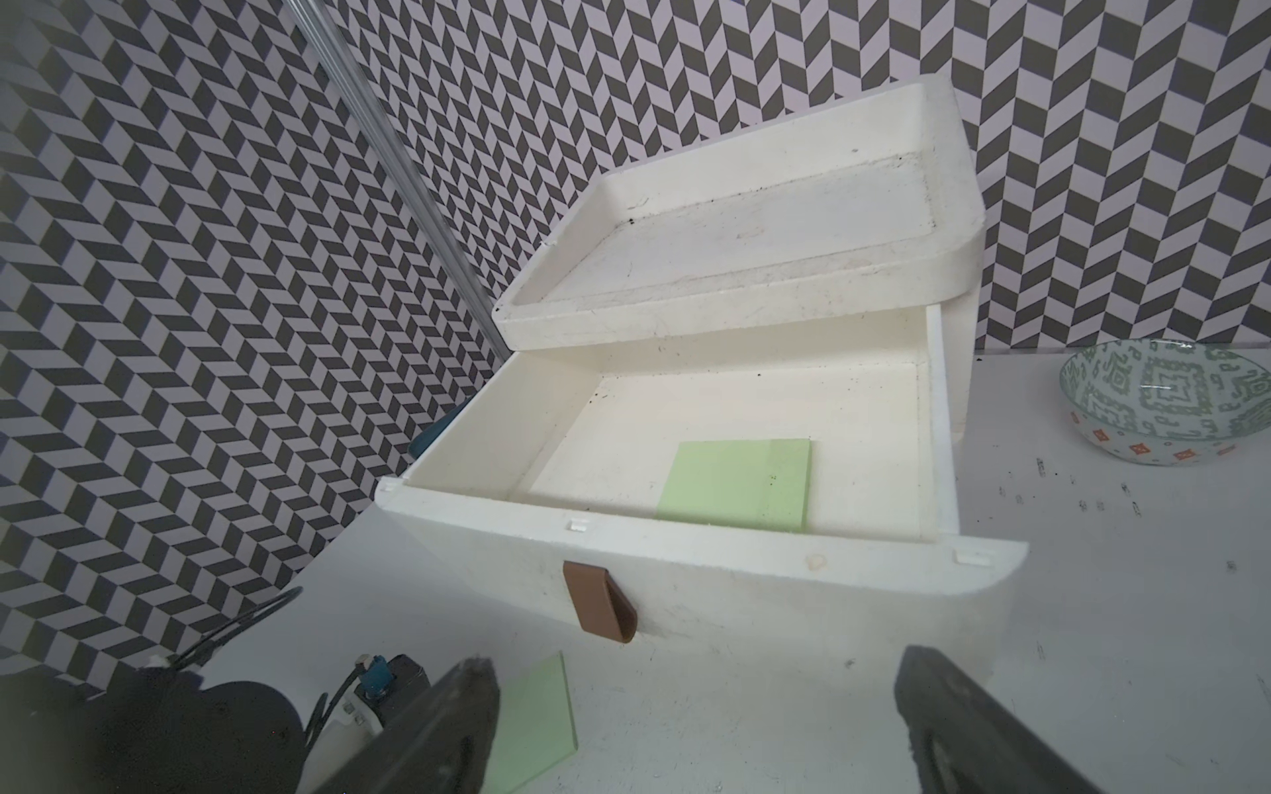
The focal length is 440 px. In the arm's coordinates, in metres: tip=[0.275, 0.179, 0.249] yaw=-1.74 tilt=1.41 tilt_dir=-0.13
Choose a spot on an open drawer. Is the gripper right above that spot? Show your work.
Open drawer: pixel (757, 571)
Spot straight below the gripper: below the picture
Error right in the picture: about 0.019 m
Error up in the picture: about 0.034 m
Picture right, in the arm's axes = (cos(yaw), sin(yaw)) = (cos(-1.74), sin(-1.74)) = (-0.168, -0.986)
Picture up, in the arm's axes = (-sin(yaw), cos(yaw)) = (0.986, -0.168)
Move = error right * picture right + error up * picture up = 0.019 * (-0.168, -0.986) + 0.034 * (0.986, -0.168) = (0.030, -0.024) m
Goal = tip + move = (0.275, 0.179) + (0.030, -0.024) = (0.305, 0.155) m
Length of the move = sqrt(0.030^2 + (-0.024)^2) = 0.038 m
Lined up (within 0.02 m)? 0.038 >= 0.02, so no
